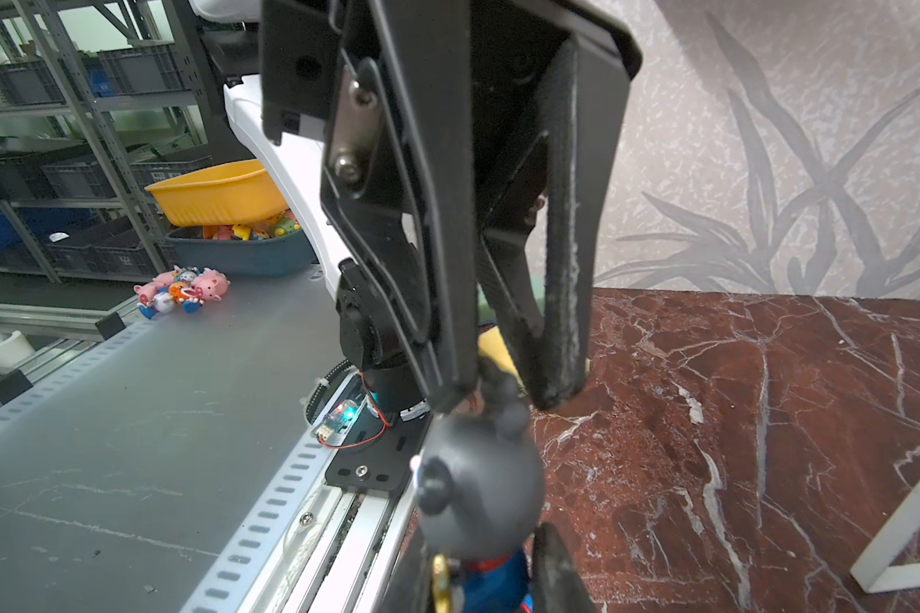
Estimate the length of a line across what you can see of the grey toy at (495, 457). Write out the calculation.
Real size ≈ 2.4 cm
Opposite edges: (418, 467), (537, 452)
Size in the image = √((537 - 418)² + (467 - 452)²) = 120 px
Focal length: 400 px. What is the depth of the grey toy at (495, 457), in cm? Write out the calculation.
Distance from the camera = focal length · real size / size in the image = 400 · 2.4 / 120 = 8.0 cm
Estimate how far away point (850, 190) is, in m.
0.510
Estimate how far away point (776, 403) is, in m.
0.377
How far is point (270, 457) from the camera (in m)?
0.364
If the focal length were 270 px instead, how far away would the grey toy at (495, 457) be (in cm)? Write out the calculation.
Distance from the camera = focal length · real size / size in the image = 270 · 2.4 / 120 = 5.4 cm
